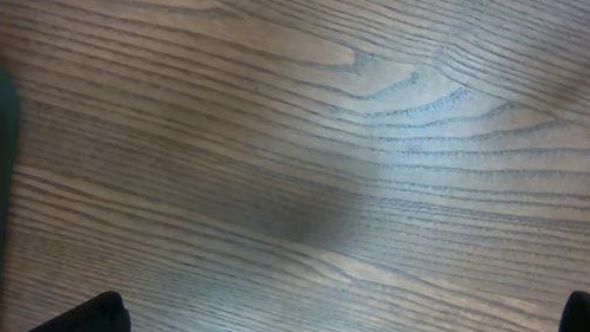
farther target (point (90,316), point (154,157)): point (154,157)
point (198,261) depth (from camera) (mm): 246
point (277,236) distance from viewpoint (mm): 242
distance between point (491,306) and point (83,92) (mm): 289
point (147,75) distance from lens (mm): 234
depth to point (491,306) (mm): 242
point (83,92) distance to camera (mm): 236
